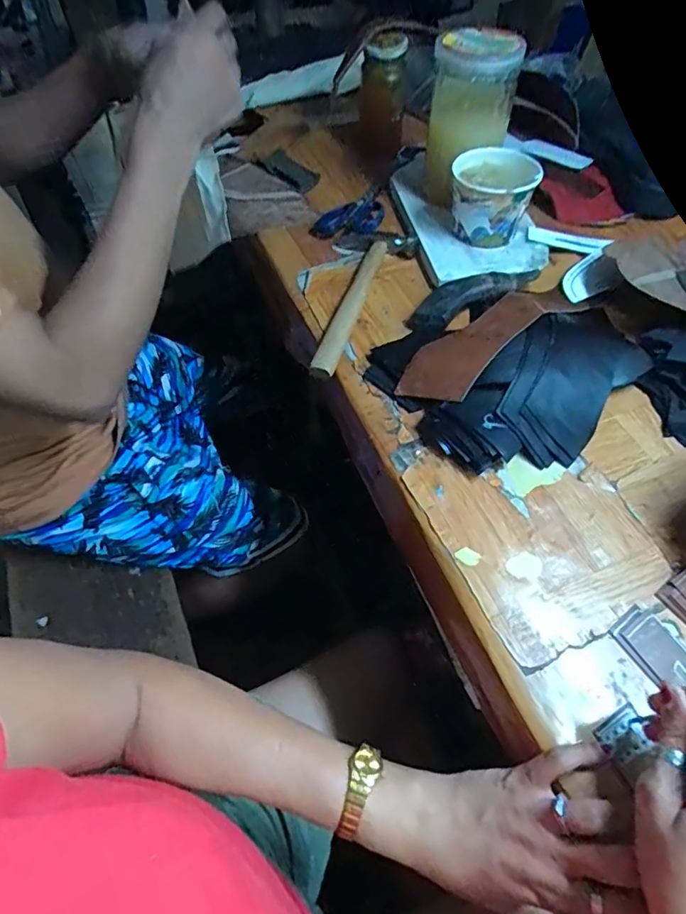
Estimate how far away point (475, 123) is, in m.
0.596
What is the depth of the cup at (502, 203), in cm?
62.7
